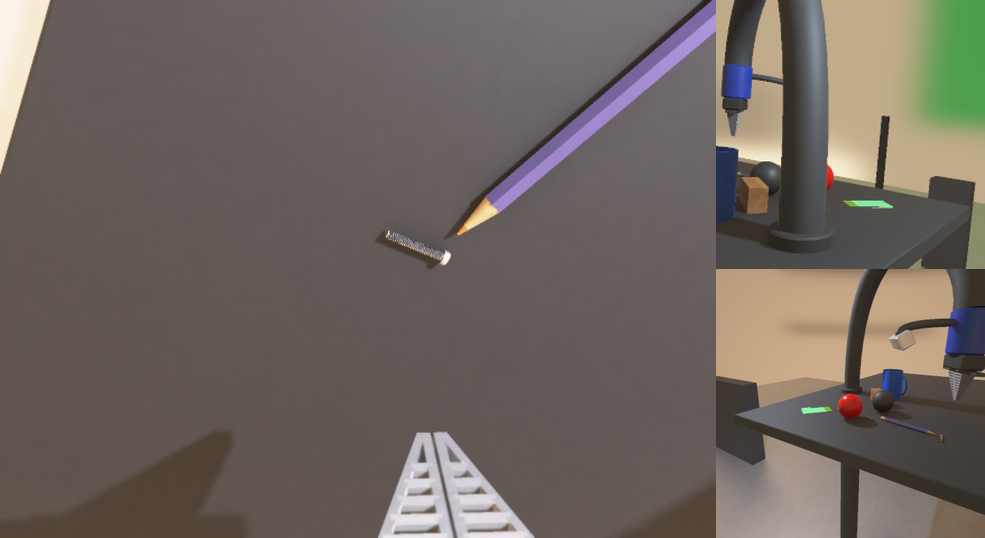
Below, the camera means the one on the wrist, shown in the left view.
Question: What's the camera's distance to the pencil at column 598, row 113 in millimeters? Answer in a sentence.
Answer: I'd say 183 mm.

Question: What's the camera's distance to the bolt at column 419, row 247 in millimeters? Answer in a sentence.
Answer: I'd say 214 mm.

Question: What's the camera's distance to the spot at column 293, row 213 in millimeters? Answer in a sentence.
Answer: I'd say 209 mm.

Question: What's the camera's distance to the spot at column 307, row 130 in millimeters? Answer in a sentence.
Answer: I'd say 192 mm.

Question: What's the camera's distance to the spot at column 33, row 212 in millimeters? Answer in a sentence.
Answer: I'd say 206 mm.

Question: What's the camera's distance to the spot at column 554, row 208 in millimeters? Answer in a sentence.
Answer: I'd say 211 mm.

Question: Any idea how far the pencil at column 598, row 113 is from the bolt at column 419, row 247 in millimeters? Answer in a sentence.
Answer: They're about 80 mm apart.

